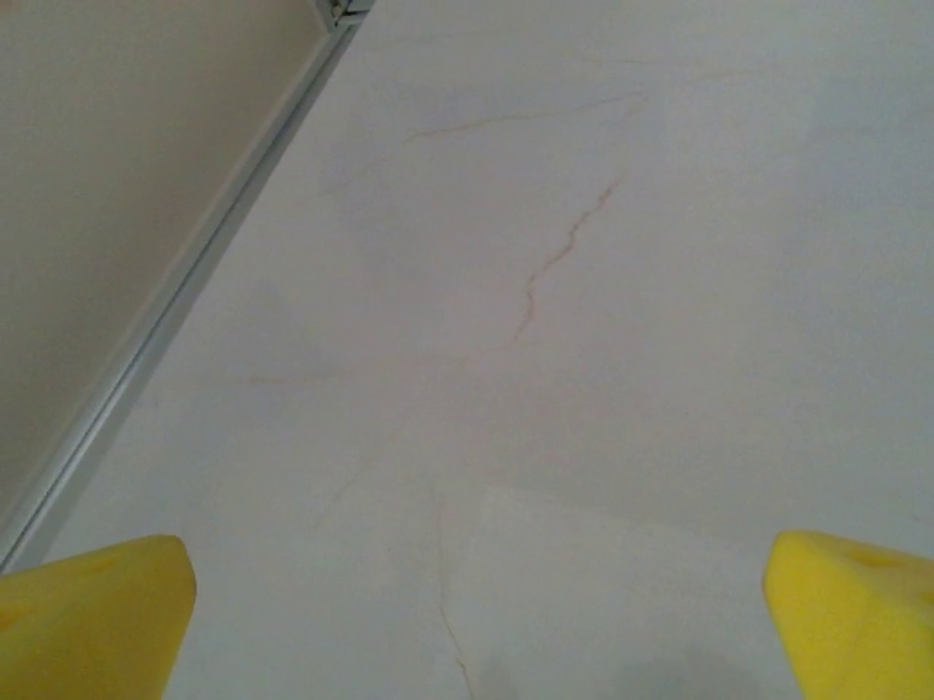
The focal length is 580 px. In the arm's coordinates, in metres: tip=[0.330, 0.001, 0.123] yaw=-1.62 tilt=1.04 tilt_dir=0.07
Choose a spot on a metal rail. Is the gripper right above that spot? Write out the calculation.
Metal rail: at (175, 308)
Where the gripper would land: (547, 641)
Offset right in the picture ≈ -0.201 m
Offset up in the picture ≈ 0.179 m
Picture right, in the arm's axes = (cos(yaw), sin(yaw)) = (cos(-1.62), sin(-1.62)) = (-0.049, -0.999)
Picture up, in the arm's axes = (-sin(yaw), cos(yaw)) = (0.999, -0.049)
Move = offset right * picture right + offset up * picture up = -0.201 * (-0.049, -0.999) + 0.179 * (0.999, -0.049) = (0.189, 0.192) m
New position = tip + move = (0.330, 0.001) + (0.189, 0.192) = (0.519, 0.193) m
Length of the move = sqrt(0.189^2 + 0.192^2) = 0.269 m
Lined up (within 0.02 m)? 0.269 >= 0.02, so no
